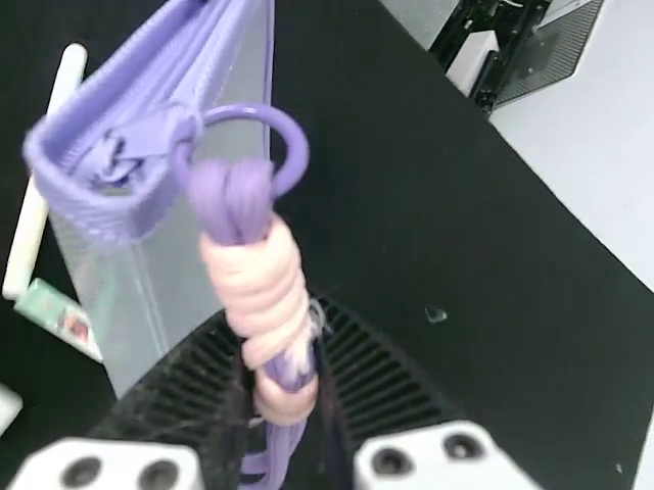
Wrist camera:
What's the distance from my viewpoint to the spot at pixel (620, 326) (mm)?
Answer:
I'd say 463 millimeters.
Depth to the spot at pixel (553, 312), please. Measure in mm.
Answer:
It's roughly 425 millimeters from the lens.
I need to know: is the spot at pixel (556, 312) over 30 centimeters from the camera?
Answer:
Yes
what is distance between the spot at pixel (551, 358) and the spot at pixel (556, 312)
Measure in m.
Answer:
Looks like 0.042 meters.
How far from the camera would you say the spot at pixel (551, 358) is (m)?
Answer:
Close to 0.418 meters.
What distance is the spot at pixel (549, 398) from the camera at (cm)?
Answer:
About 41.2 centimeters from the camera.
